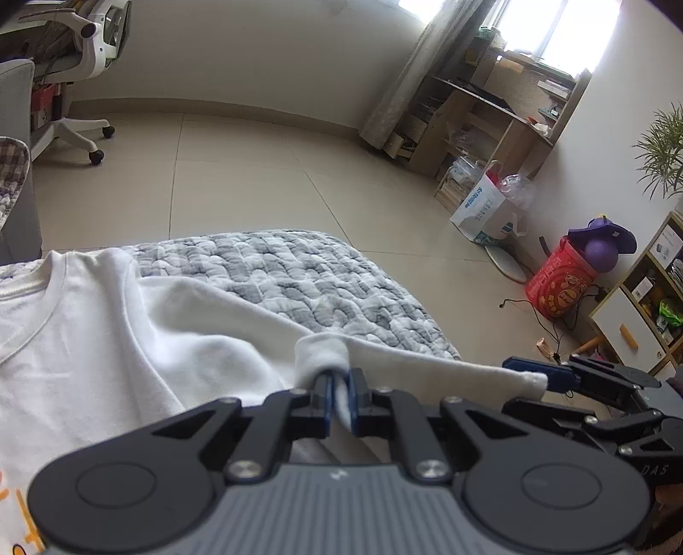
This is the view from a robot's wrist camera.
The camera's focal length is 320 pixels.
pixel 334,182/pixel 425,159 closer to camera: Pixel 334,182
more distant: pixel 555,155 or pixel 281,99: Pixel 281,99
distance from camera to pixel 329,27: 5 feet
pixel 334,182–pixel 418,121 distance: 3 feet
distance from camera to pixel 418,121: 6 feet
